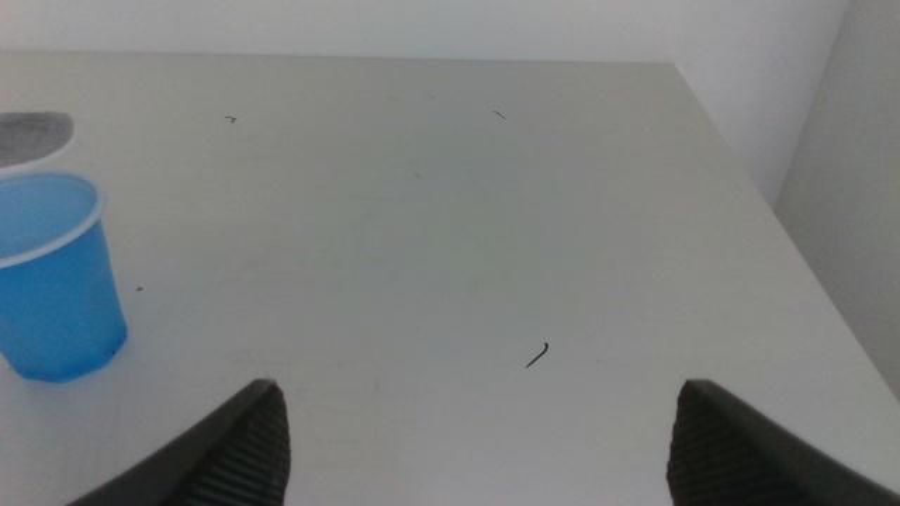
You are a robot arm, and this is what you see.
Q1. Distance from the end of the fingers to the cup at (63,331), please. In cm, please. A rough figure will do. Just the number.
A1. 23

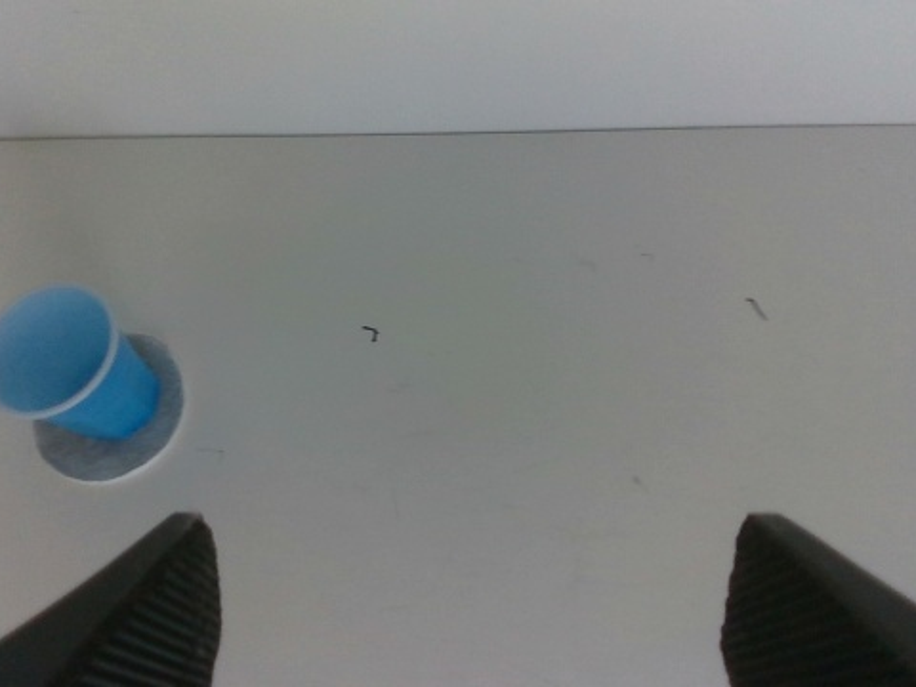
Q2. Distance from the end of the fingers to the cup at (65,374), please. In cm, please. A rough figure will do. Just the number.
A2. 37

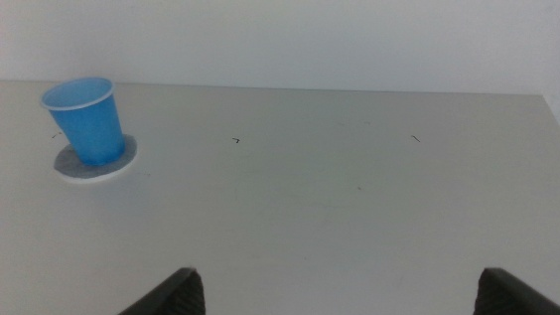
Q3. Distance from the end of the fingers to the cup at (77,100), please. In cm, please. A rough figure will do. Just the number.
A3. 44

